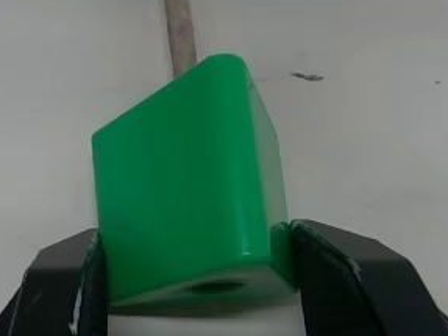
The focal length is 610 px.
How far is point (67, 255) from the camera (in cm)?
8.5
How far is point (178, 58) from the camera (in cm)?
11.4
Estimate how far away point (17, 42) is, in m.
0.114
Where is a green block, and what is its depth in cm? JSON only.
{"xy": [192, 213], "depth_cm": 8.3}
